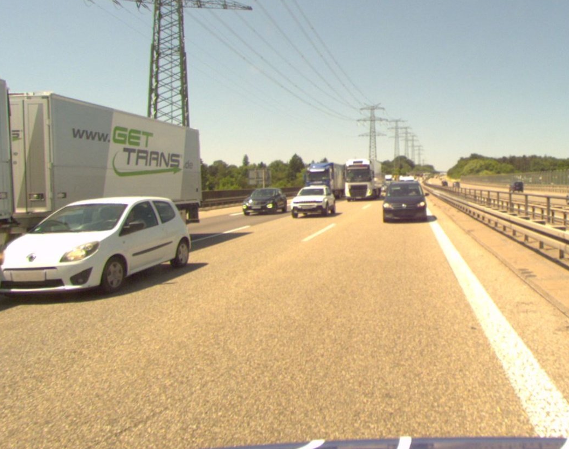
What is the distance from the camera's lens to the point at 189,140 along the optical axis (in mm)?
17690

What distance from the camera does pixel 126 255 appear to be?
892 centimetres

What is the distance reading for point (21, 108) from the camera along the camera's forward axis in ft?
37.3

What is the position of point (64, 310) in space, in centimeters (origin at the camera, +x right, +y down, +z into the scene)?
(-299, 121, 829)

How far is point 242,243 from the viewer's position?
16208 mm

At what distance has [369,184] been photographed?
44712 millimetres

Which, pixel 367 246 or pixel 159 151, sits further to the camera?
pixel 159 151

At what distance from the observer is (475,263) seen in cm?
950

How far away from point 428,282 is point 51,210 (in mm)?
7559

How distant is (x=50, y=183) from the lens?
11157 millimetres

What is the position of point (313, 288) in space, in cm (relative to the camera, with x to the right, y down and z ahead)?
(57, 104, 840)

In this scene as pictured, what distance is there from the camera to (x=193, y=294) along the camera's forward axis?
870 centimetres

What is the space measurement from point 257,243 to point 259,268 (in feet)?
15.9

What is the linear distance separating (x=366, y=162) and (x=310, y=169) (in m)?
7.09

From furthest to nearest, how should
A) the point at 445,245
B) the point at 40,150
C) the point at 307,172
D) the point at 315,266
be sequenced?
1. the point at 307,172
2. the point at 445,245
3. the point at 40,150
4. the point at 315,266

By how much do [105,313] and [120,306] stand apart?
0.40 m

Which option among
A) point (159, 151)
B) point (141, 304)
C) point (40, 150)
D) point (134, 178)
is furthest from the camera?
point (159, 151)

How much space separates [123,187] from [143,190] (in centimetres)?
97

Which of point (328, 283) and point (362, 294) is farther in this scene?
point (328, 283)

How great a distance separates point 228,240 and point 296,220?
757 cm

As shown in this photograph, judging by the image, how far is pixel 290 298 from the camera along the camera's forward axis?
776cm

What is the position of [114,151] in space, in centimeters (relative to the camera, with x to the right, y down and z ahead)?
(-392, -183, 1351)

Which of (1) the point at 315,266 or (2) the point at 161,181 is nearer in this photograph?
(1) the point at 315,266
